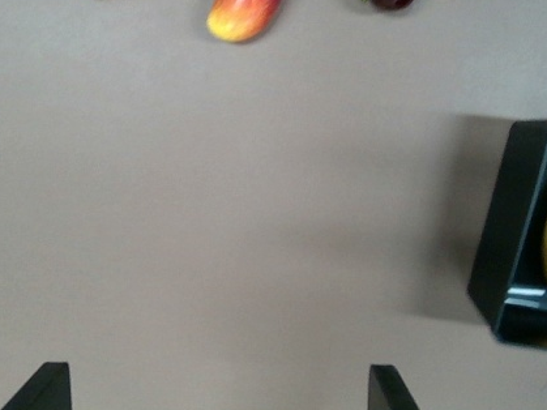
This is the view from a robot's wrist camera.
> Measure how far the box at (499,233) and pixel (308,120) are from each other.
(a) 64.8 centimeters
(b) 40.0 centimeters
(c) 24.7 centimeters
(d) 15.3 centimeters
(c)
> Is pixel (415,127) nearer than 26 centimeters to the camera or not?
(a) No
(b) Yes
(a)
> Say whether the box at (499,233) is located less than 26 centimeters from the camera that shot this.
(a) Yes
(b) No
(b)
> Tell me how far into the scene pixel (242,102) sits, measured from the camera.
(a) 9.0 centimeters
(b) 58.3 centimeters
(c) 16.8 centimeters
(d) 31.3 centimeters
(b)
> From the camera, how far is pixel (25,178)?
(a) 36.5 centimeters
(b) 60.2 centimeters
(b)
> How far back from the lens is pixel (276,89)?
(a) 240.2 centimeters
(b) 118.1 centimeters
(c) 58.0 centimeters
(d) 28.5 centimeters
(c)
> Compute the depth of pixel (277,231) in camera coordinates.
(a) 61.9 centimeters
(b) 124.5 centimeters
(a)
